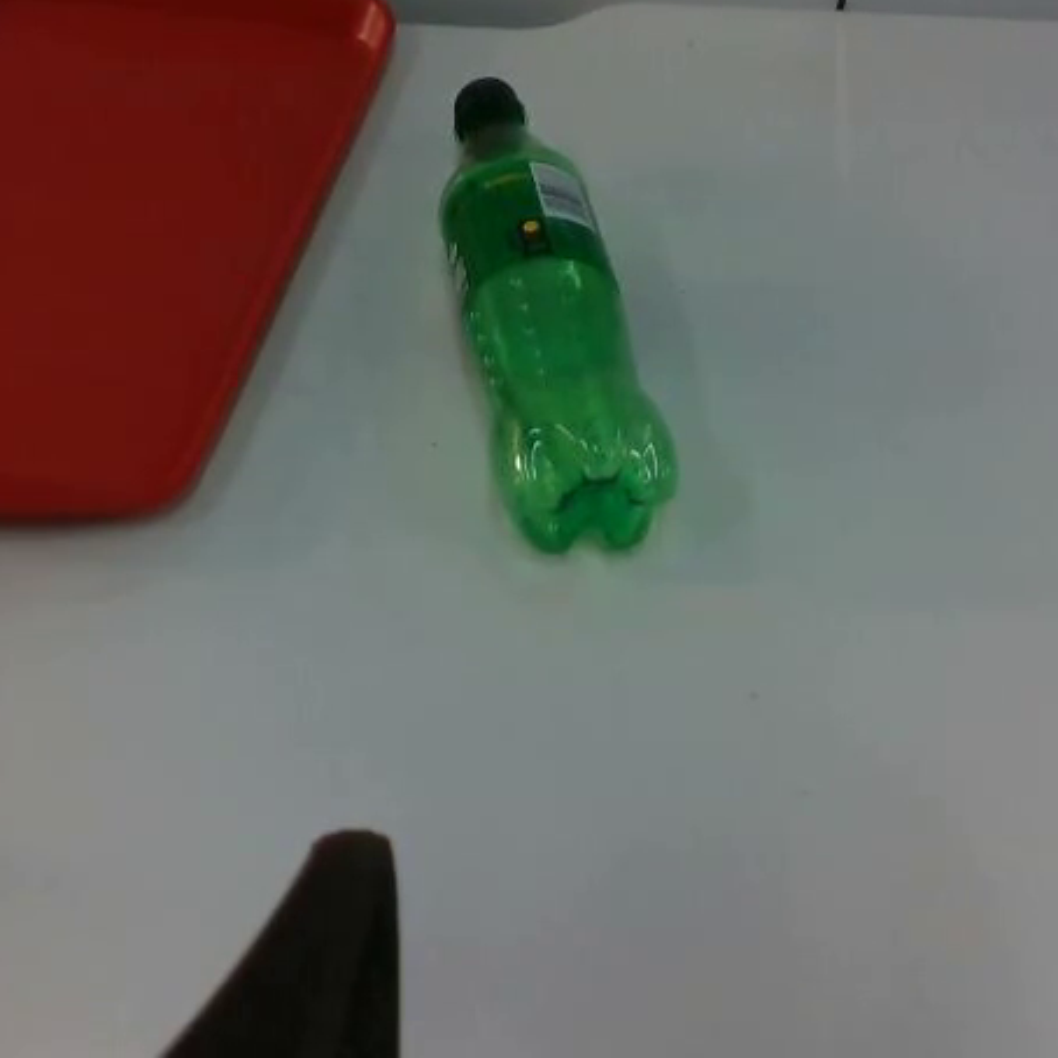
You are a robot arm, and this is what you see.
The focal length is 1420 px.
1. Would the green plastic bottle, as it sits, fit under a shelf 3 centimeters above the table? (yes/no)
no
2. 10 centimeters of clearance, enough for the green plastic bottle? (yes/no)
yes
